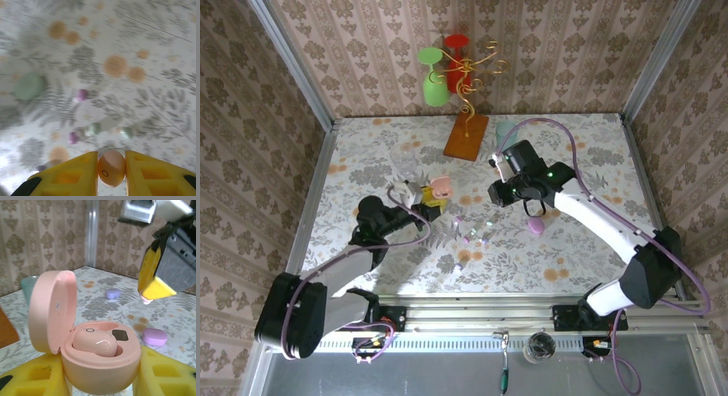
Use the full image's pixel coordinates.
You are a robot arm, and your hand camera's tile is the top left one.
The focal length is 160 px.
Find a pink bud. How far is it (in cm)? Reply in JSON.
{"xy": [111, 167], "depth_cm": 8.5}
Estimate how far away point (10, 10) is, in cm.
35.9
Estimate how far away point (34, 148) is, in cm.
30.2
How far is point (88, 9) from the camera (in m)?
0.314
